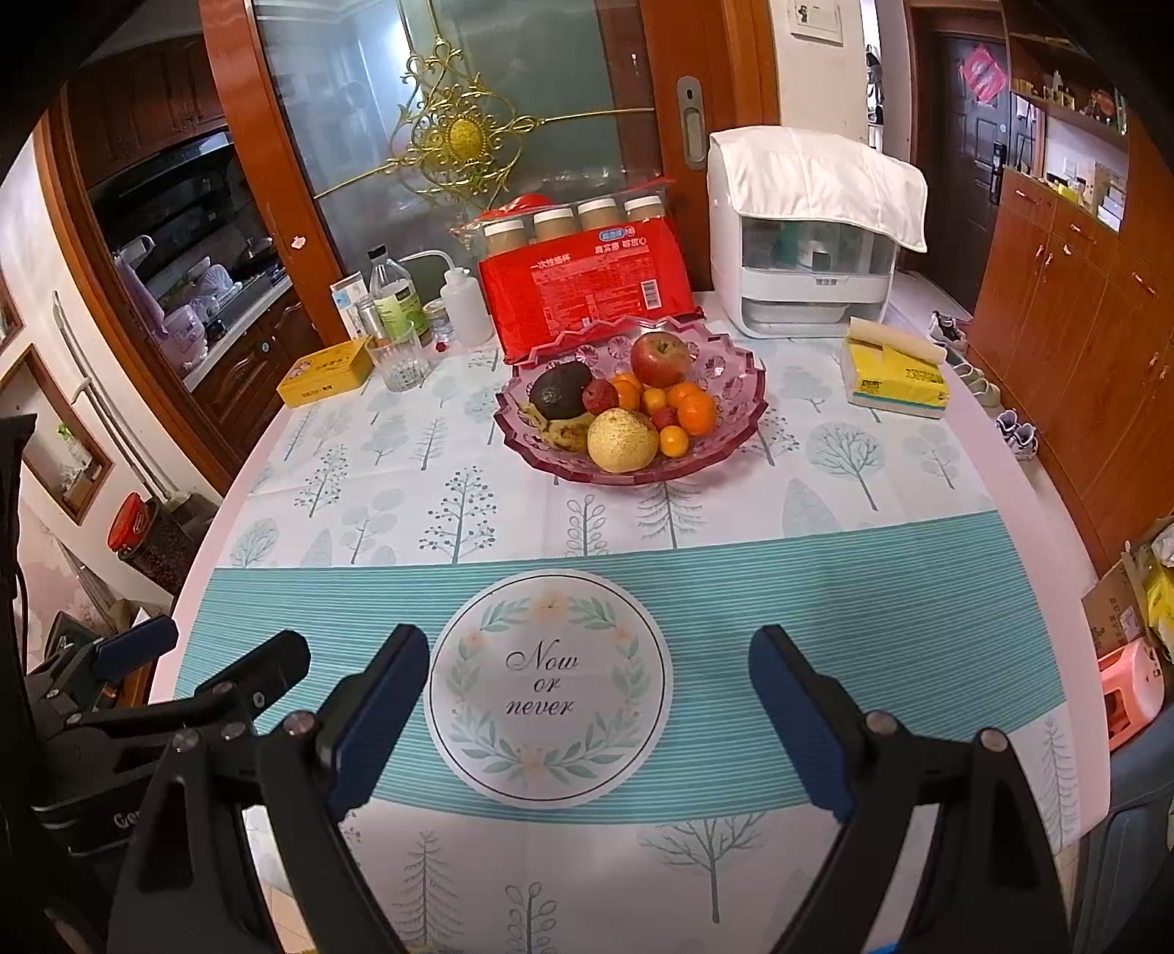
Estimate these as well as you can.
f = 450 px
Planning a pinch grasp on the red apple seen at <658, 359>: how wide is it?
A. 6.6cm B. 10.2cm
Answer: A.
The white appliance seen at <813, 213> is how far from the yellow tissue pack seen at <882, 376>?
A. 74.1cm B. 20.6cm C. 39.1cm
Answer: B.
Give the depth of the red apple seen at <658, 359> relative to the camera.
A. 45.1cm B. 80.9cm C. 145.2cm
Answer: A.
